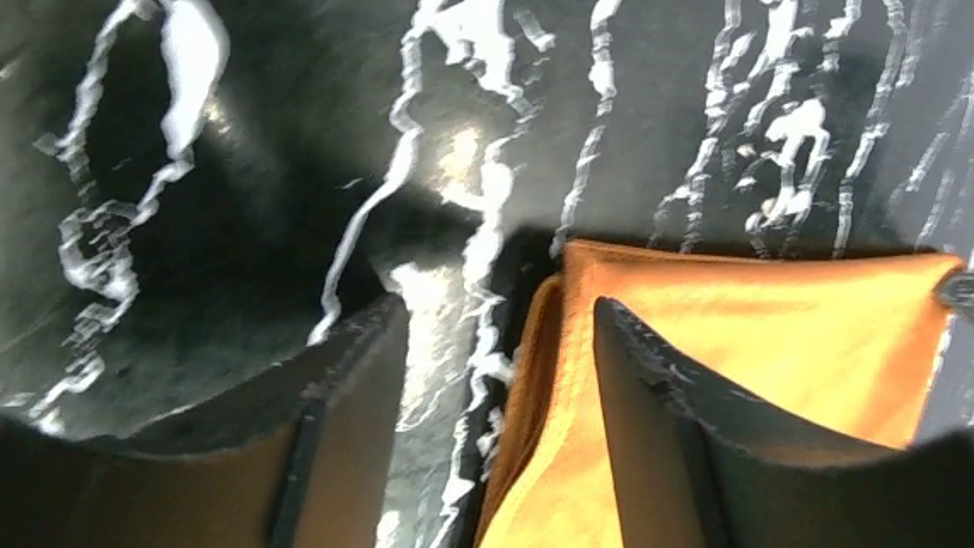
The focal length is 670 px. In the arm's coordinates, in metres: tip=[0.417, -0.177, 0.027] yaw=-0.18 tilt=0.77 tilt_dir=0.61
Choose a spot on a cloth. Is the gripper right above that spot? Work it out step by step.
Cloth: at (833, 340)
Where the gripper would land: (463, 287)
Error right in the image ≈ 0.158 m
Error up in the image ≈ -0.059 m
Image right, in the arm's axes = (cos(yaw), sin(yaw)) = (cos(-0.18), sin(-0.18)) = (0.984, -0.179)
Image up, in the arm's axes = (-sin(yaw), cos(yaw)) = (0.179, 0.984)
Move = error right × image right + error up × image up = 0.158 × (0.984, -0.179) + (-0.059) × (0.179, 0.984) = (0.145, -0.086) m
New position = tip + move = (0.417, -0.177) + (0.145, -0.086) = (0.562, -0.263) m
Length of the move = √(0.145² + (-0.086)²) = 0.169 m
Lined up (within 0.02 m)? 0.169 ≥ 0.02, so no
